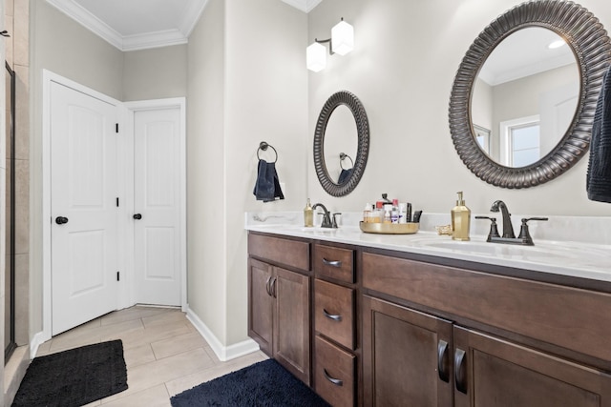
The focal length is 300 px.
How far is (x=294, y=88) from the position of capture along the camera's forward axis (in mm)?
2447

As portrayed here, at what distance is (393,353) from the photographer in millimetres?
1104

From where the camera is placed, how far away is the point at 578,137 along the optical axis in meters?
1.13

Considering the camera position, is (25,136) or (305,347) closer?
(305,347)

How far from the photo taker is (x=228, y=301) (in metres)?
2.11

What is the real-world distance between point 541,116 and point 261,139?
5.48 ft

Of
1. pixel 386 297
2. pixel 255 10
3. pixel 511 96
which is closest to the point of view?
pixel 386 297

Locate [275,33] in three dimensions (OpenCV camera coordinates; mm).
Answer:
(-236, -1334, 2348)

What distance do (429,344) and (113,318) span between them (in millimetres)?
2940

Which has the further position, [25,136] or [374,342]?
[25,136]

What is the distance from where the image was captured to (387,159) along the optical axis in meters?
1.86

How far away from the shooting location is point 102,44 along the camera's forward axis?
9.60ft

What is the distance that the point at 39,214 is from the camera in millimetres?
2363

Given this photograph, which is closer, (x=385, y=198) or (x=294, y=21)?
(x=385, y=198)

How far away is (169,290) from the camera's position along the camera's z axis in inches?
123

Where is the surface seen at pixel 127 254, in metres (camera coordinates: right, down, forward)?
(-1.86, 0.54, 3.12)

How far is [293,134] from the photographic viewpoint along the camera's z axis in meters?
2.43

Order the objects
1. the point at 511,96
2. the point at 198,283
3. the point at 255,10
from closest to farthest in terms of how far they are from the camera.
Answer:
1. the point at 511,96
2. the point at 255,10
3. the point at 198,283

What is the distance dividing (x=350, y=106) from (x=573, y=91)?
1.20 m

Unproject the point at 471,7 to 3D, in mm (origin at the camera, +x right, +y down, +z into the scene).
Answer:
(806, -957, 1456)

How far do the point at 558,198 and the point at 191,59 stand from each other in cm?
304

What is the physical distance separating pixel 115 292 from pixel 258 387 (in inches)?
82.1

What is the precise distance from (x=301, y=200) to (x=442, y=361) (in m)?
1.69
